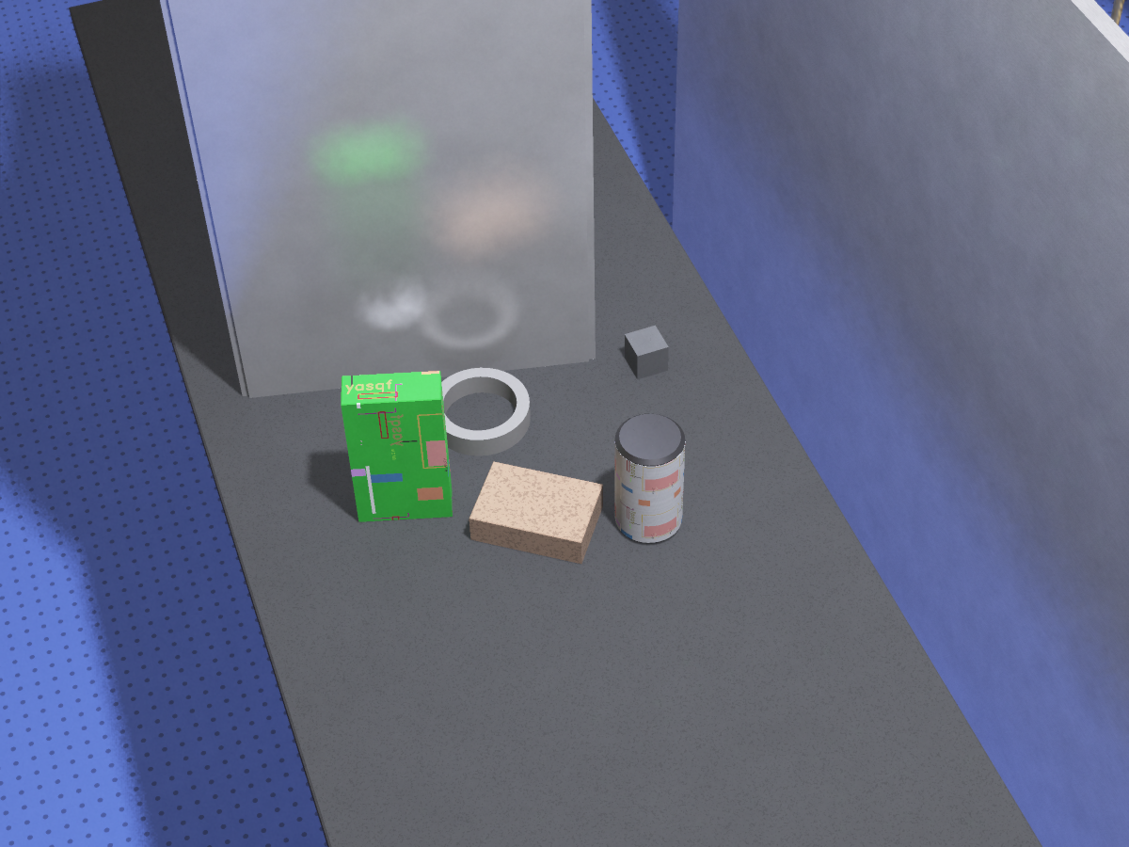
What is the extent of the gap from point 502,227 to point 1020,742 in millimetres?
981

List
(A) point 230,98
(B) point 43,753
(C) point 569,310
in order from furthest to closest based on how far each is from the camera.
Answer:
1. (B) point 43,753
2. (C) point 569,310
3. (A) point 230,98

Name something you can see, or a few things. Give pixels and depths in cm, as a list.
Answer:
- box [397, 445]: 180.6 cm

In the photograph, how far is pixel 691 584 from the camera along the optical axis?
1.824 m

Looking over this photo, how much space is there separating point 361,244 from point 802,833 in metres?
0.701

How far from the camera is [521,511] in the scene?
6.058ft

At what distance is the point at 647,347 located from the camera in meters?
1.993

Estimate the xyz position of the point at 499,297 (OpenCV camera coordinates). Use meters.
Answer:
(-0.067, -0.128, 1.945)

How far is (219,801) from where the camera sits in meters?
2.574

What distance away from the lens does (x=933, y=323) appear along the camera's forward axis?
227.5 cm

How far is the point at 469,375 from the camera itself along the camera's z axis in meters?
1.985

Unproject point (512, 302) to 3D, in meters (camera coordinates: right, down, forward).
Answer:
(-0.053, -0.124, 1.952)

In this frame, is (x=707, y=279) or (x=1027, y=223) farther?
(x=707, y=279)

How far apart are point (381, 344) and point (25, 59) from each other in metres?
2.037

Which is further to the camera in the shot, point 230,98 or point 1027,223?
point 1027,223

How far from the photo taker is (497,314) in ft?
6.438

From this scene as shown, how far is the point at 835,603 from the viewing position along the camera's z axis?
180.6cm

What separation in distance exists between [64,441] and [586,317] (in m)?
1.331
